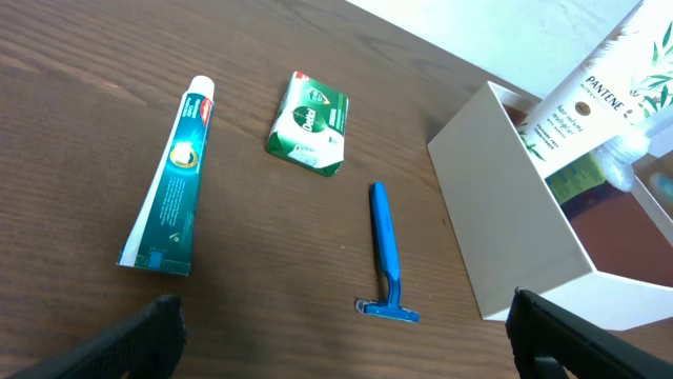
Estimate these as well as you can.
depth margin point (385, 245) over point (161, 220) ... 6 cm
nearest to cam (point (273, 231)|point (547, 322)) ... point (547, 322)
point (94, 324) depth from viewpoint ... 15 cm
